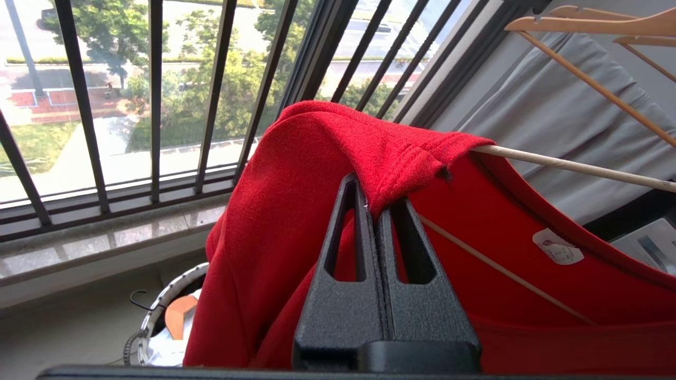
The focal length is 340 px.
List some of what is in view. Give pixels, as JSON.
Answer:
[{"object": "wooden hanger", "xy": [592, 23]}, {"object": "laundry basket", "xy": [163, 300]}]

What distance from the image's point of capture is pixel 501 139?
29.64 inches
